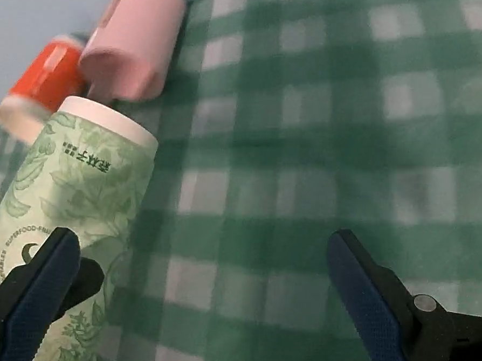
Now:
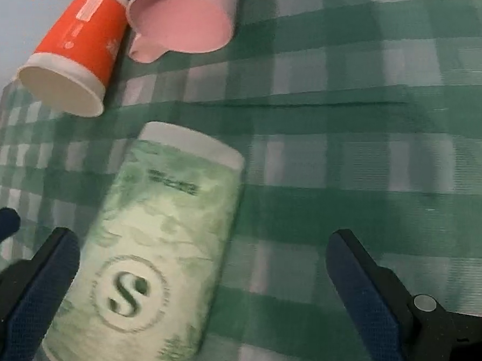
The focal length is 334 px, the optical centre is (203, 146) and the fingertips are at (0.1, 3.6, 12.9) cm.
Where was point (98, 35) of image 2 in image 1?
[62, 82]
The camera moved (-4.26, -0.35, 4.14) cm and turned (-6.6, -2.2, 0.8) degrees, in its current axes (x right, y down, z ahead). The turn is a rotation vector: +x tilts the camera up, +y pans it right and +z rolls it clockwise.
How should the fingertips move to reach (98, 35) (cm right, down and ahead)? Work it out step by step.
In image 1: (62, 82)
Lens distortion: too large to triangulate
Estimated depth ~ 26.9 cm
Right of the camera ~ -9.1 cm
Down from the camera ~ -9.6 cm
From the fingertips = (right, down, depth) - fingertips = (-9.1, -9.6, 26.9) - (0.1, 3.6, 12.9) = (-9.2, -13.2, 14.0) cm
Between the fingers? no
